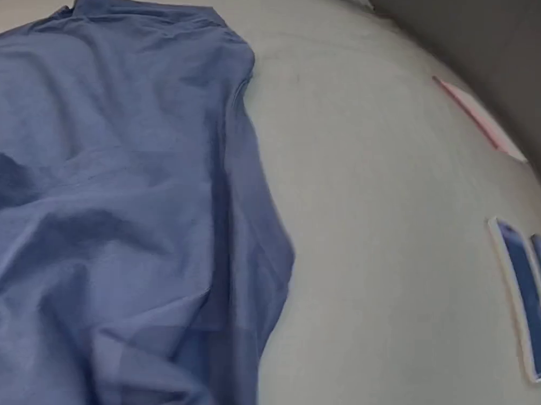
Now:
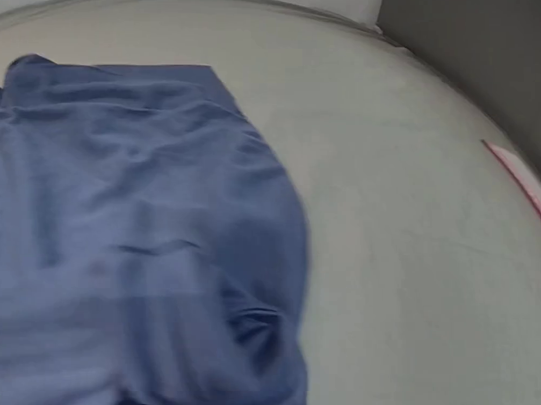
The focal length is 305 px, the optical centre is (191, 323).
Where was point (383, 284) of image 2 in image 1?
[303, 92]
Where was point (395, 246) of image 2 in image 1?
[315, 83]
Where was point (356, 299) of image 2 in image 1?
[284, 92]
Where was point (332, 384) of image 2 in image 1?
[267, 110]
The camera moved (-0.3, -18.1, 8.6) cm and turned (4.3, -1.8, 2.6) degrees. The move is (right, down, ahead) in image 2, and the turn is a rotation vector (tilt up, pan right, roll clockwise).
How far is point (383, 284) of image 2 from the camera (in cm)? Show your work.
Same point in image 1: (303, 92)
Lens distortion: too large to triangulate
Estimated depth ≈ 14.3 cm
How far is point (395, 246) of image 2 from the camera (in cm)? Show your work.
Same point in image 1: (315, 83)
Lens distortion: too large to triangulate
Estimated depth ≈ 15.5 cm
